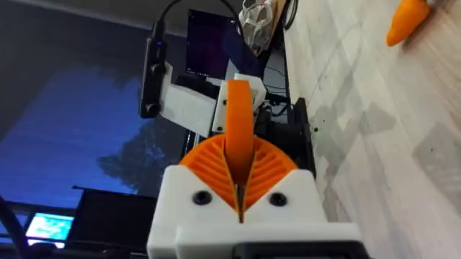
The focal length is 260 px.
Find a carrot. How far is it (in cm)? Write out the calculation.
Pixel: (412, 13)
Opposite edges: (393, 16), (415, 27)
Apparent span = √((415 - 393)² + (27 - 16)²) = 25 px
Actual span ≈ 2.6 cm
Depth = focal length · actual span / apparent span = 260 · 2.6 / 25 = 27.0 cm
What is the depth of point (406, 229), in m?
0.250
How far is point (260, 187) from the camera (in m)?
0.129
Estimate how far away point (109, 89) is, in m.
2.485
